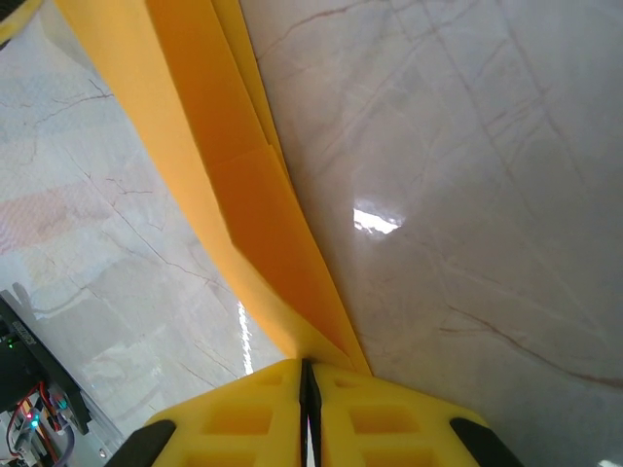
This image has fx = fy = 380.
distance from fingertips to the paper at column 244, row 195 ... 49mm
